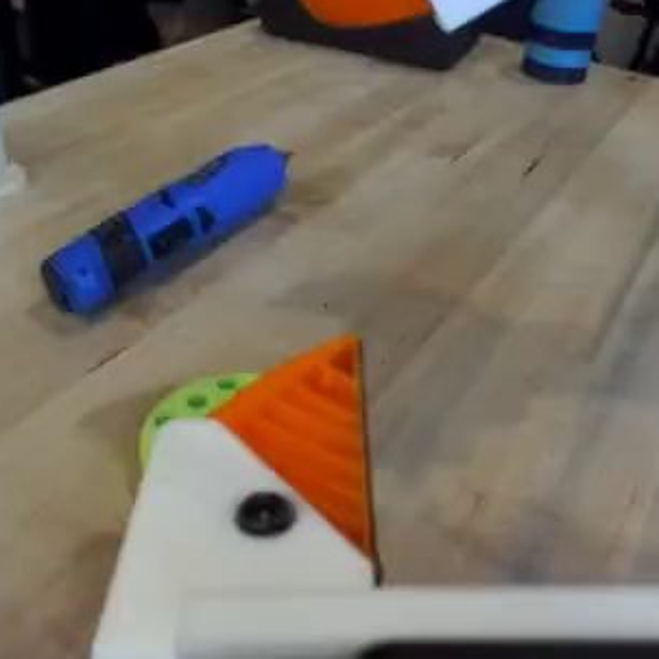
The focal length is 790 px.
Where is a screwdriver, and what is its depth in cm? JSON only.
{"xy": [166, 232], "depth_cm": 48.1}
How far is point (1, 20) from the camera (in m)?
2.464
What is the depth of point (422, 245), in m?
0.562
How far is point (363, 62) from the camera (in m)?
0.870
